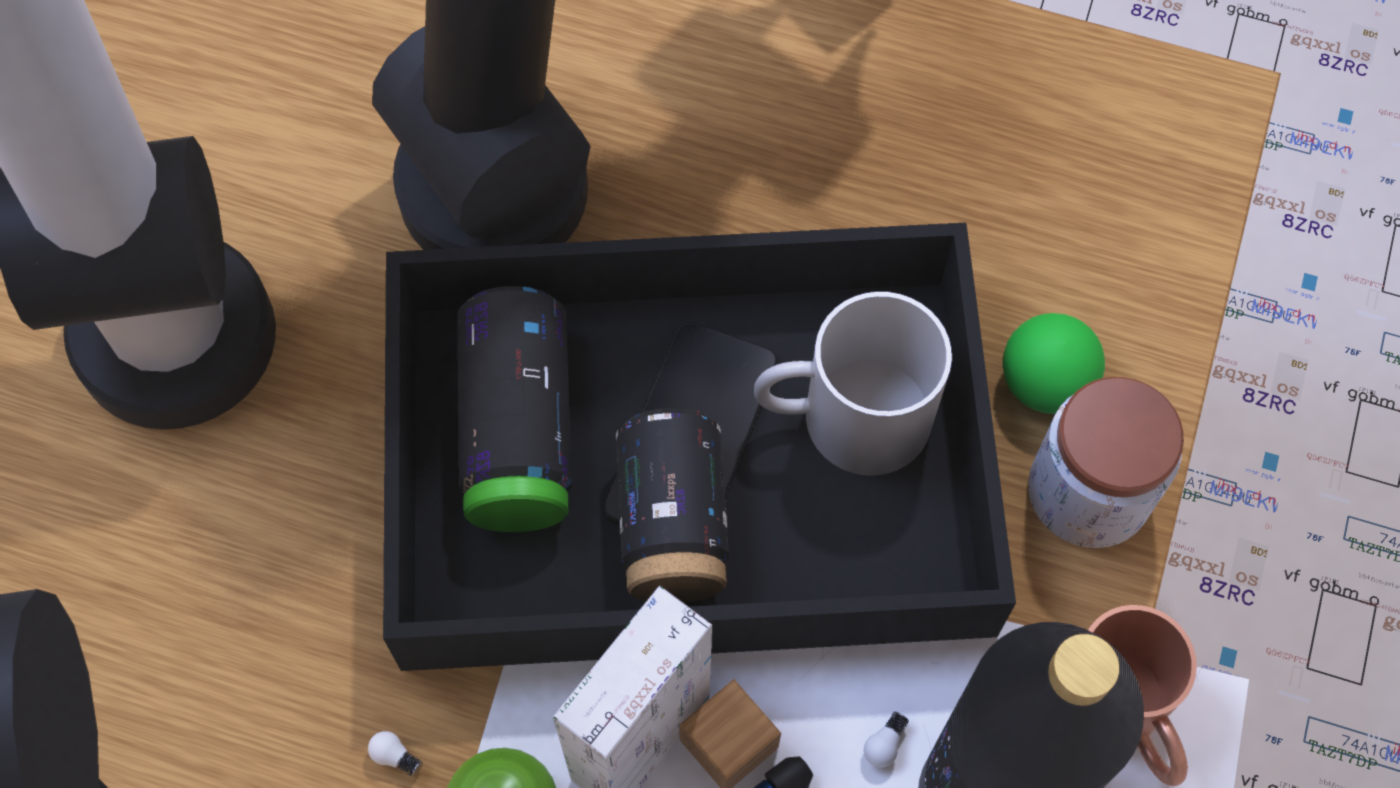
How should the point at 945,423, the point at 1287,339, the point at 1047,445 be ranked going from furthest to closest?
the point at 1287,339 → the point at 945,423 → the point at 1047,445

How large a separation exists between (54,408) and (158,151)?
24.2 centimetres

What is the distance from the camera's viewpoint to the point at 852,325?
3.959ft

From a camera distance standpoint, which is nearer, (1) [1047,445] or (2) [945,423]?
(1) [1047,445]

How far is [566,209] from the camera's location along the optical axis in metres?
1.282

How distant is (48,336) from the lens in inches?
50.41

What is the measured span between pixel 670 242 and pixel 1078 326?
0.890 ft

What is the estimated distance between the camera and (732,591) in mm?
1205

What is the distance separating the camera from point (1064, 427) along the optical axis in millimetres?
1143

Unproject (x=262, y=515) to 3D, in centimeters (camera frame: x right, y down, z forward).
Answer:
(-28.7, 8.0, 123.0)

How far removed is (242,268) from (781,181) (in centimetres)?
37.8

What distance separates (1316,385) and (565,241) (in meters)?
1.066

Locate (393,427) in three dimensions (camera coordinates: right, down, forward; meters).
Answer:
(-0.192, 0.021, 1.171)

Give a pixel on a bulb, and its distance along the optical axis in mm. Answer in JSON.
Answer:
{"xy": [393, 753], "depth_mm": 1151}

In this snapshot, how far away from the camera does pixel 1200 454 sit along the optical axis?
2.009m

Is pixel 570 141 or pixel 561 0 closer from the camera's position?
pixel 570 141

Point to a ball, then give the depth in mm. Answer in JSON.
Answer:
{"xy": [1051, 360], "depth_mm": 1207}

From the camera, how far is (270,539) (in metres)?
1.224

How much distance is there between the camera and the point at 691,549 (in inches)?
45.01
